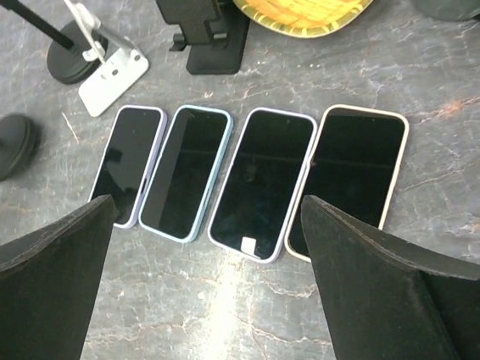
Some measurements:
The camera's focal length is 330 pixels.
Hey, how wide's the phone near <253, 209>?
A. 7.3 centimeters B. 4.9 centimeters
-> A.
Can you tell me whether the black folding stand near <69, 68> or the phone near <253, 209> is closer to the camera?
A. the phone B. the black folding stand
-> A.
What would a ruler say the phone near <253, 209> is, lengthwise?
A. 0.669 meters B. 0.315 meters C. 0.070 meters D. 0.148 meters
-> D.
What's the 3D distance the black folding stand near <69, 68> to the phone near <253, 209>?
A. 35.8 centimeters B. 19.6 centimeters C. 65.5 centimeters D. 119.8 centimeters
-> A.
